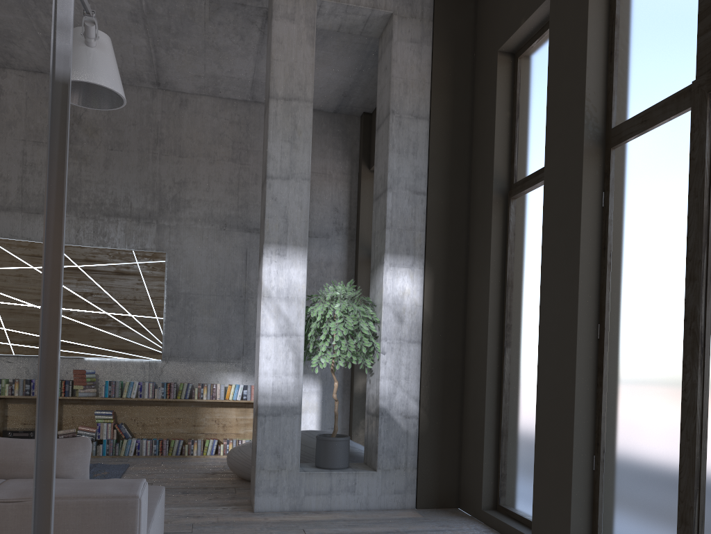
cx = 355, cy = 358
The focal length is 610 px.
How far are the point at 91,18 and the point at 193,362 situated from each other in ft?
18.3

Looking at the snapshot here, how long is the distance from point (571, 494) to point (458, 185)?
322 centimetres

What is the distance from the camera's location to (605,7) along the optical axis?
4226 millimetres

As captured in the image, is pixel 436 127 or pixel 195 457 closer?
pixel 436 127

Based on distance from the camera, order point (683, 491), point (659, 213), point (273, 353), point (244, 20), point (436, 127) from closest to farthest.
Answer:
point (683, 491)
point (659, 213)
point (273, 353)
point (436, 127)
point (244, 20)

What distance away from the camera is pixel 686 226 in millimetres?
3523

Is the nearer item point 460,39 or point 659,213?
point 659,213

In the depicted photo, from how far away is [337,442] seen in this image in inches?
229

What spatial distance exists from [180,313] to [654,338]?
656 centimetres

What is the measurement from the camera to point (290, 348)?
5.60 meters

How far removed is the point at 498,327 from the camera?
554cm

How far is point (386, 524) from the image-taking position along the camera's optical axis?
208 inches

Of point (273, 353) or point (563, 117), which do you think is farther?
point (273, 353)

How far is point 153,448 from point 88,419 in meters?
0.99

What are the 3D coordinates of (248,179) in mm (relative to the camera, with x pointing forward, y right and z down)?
(8860, -1551, -2613)

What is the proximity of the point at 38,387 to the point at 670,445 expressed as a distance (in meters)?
3.33

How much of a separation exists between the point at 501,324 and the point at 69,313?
230 inches

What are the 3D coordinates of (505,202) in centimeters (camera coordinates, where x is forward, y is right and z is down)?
(555, 136, -142)

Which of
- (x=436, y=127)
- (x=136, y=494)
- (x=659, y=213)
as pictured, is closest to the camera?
(x=136, y=494)

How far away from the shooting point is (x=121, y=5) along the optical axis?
6531mm

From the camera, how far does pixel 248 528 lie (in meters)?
5.02

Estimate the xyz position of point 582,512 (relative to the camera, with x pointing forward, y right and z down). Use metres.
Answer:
(4.20, 1.56, 1.05)

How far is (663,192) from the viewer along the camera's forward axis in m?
3.71
